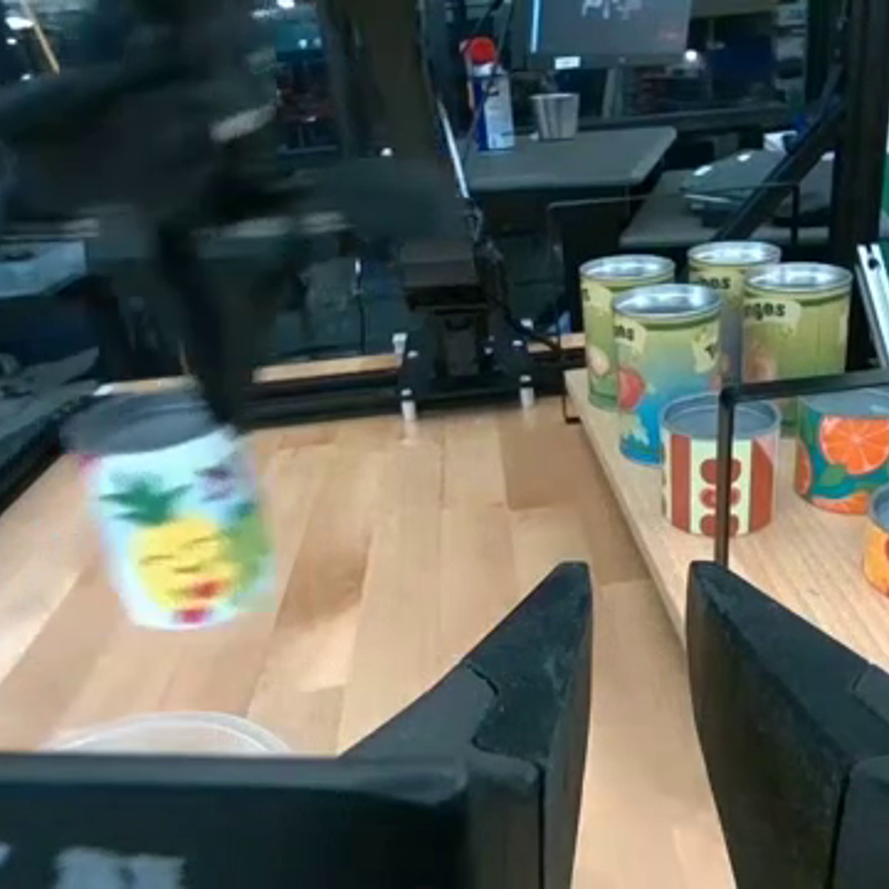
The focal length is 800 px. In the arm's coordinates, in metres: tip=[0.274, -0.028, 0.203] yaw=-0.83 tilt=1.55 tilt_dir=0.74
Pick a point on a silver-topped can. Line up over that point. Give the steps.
Silver-topped can: at (665, 317)
Where the gripper would land: below the picture
Gap right in the picture ≈ 0.047 m
Gap up in the picture ≈ 0.358 m
Picture right, in the arm's axes = (cos(yaw), sin(yaw)) = (cos(-0.83), sin(-0.83)) = (0.675, -0.738)
Picture up, in the arm's axes = (-sin(yaw), cos(yaw)) = (0.738, 0.675)
Move = gap right * picture right + gap up * picture up = 0.047 * (0.675, -0.738) + 0.358 * (0.738, 0.675) = (0.296, 0.207) m
New position = tip + move = (0.274, -0.028) + (0.296, 0.207) = (0.570, 0.179) m
Length of the move = sqrt(0.296^2 + 0.207^2) = 0.361 m
Already lined up (within 0.02 m)? 0.361 >= 0.02, so no
